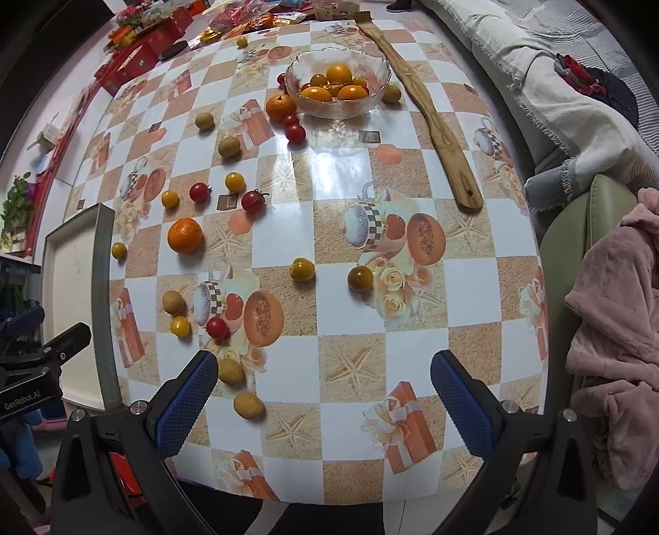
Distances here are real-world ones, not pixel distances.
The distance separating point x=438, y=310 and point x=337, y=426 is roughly 6 in.
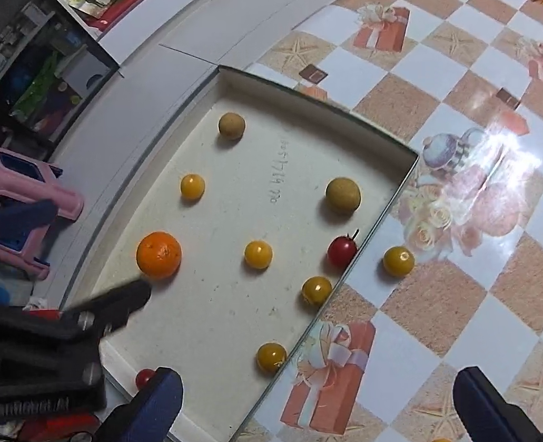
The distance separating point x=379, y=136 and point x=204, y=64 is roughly 45 in.
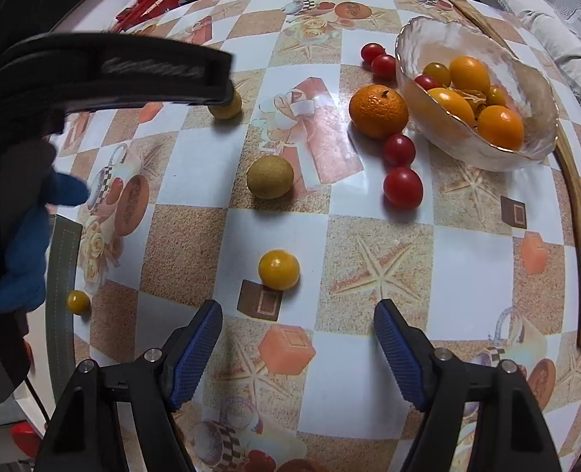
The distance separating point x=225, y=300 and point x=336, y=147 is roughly 5 in.
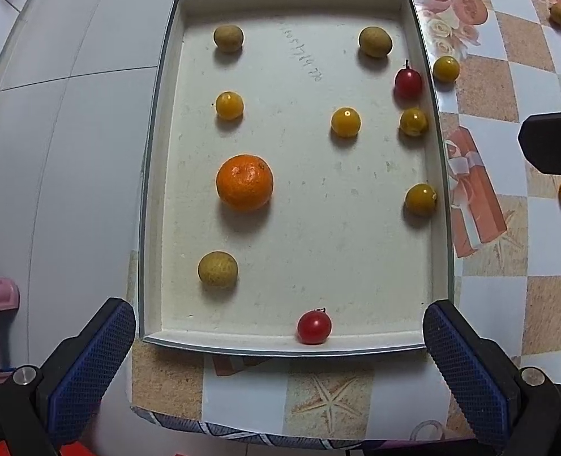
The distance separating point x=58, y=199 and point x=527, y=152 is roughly 44 in.
